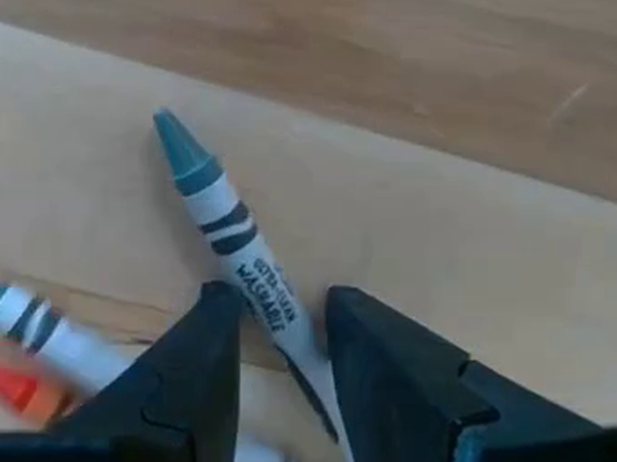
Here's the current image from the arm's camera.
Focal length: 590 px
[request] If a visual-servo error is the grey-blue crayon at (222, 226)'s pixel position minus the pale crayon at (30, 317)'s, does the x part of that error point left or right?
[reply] right
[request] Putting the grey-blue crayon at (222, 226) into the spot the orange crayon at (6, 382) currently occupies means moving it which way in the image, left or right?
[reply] left
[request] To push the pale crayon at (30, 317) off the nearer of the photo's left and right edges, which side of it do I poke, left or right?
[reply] right
